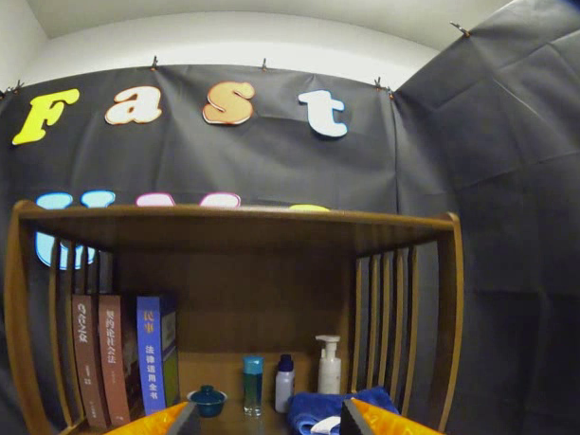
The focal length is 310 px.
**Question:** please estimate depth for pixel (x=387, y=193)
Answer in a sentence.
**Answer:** Relative to the camera, pixel (x=387, y=193) sits at a depth of 1155 mm.

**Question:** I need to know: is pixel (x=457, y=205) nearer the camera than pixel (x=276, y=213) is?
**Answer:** No.

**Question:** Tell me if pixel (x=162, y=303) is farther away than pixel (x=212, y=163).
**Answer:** No.

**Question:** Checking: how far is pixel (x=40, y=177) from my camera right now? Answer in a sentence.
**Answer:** In camera coordinates, pixel (x=40, y=177) has a depth of 889 mm.

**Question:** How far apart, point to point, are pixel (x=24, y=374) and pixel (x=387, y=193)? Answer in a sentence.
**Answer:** The estimated distance from pixel (x=387, y=193) to pixel (x=24, y=374) is 1200 mm.

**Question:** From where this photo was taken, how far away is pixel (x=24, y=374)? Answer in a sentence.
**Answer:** Relative to the camera, pixel (x=24, y=374) sits at a depth of 207 mm.

